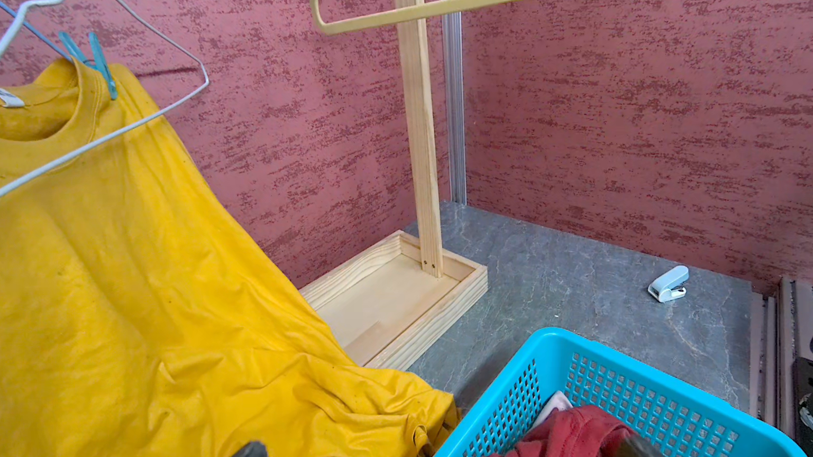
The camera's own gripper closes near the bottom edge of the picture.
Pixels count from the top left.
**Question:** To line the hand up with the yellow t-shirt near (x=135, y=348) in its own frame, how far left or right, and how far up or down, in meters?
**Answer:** left: 0.265 meters, down: 0.117 meters

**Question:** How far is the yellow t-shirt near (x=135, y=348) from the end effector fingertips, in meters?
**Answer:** ~0.340 meters

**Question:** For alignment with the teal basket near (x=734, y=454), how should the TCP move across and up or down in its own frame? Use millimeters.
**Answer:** right: 287 millimeters, down: 234 millimeters

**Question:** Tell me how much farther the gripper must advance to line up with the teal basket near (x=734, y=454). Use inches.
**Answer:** ~6.6 inches

